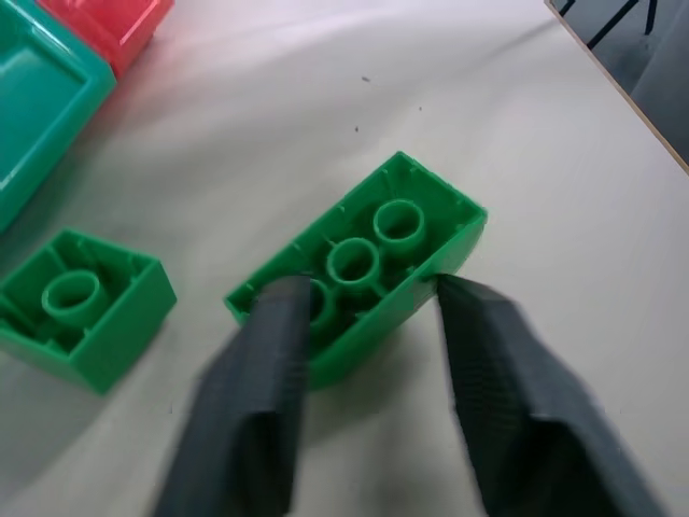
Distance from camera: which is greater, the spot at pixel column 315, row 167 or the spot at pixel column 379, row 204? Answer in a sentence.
The spot at pixel column 315, row 167 is the more distant one.
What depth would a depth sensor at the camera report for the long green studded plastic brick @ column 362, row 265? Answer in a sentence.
The depth is 103 mm.
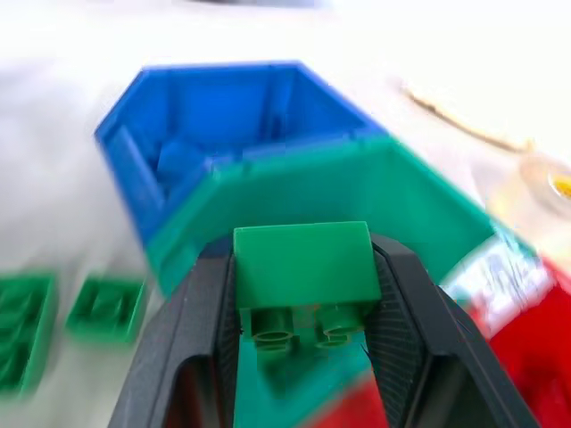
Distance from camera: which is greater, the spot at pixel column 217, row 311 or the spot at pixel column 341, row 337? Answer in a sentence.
The spot at pixel column 341, row 337 is the more distant one.
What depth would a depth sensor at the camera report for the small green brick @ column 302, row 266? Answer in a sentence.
The depth is 77 mm.
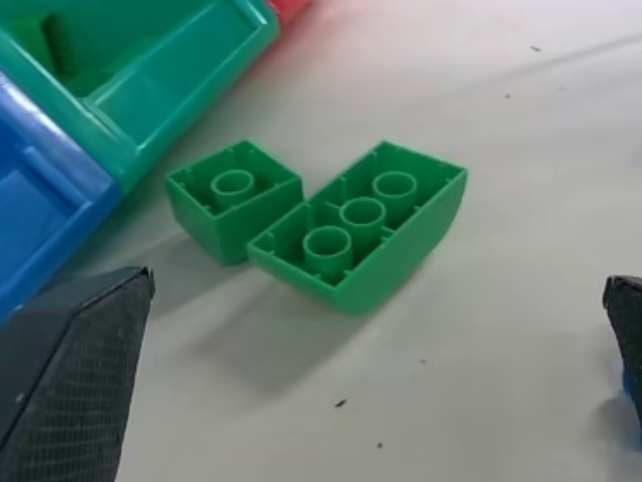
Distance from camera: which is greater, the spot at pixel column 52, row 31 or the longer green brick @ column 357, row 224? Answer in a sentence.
The spot at pixel column 52, row 31 is the more distant one.
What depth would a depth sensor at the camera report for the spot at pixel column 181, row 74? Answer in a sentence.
The depth is 231 mm.
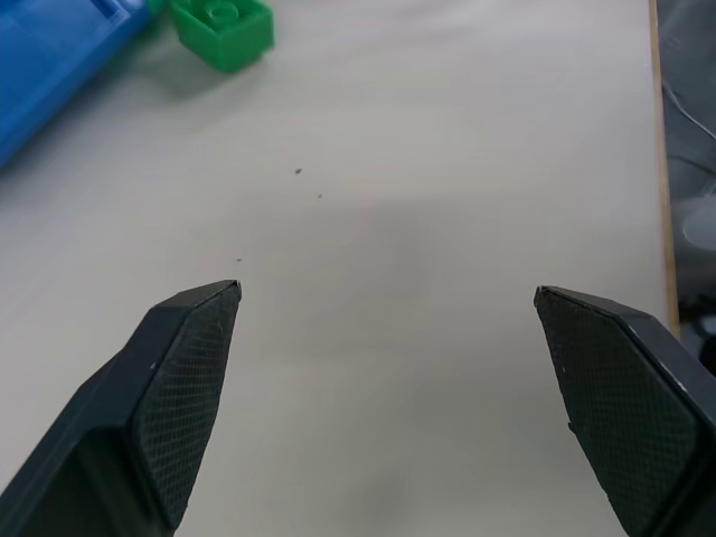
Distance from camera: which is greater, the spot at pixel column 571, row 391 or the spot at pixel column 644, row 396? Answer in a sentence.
The spot at pixel column 571, row 391 is the more distant one.
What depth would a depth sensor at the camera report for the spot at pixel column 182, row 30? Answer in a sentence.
The depth is 198 mm.
